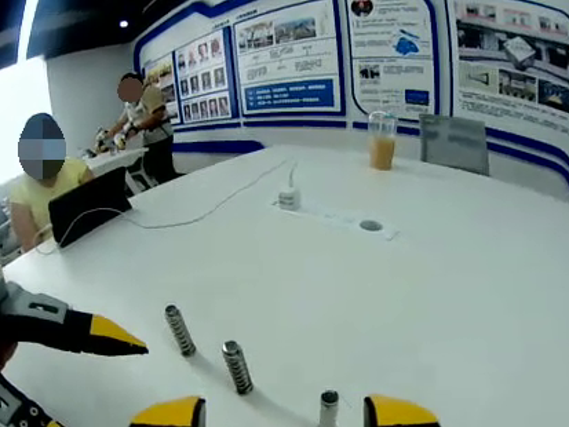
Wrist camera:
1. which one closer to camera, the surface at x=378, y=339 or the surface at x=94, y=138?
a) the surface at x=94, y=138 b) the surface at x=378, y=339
b)
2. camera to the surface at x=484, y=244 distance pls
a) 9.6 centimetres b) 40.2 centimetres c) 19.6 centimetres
b)
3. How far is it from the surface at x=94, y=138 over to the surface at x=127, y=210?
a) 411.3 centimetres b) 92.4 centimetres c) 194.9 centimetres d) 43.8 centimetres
a)
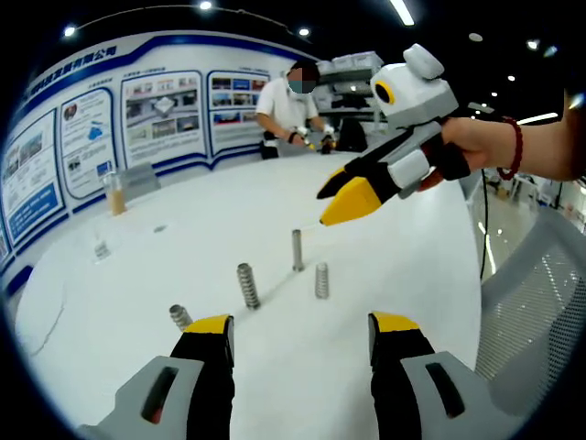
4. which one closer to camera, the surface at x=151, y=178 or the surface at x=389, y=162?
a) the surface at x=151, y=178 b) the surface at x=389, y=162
b)
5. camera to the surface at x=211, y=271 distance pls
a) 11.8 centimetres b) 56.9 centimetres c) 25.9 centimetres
c)
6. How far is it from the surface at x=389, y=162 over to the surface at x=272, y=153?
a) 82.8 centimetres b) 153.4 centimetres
b)
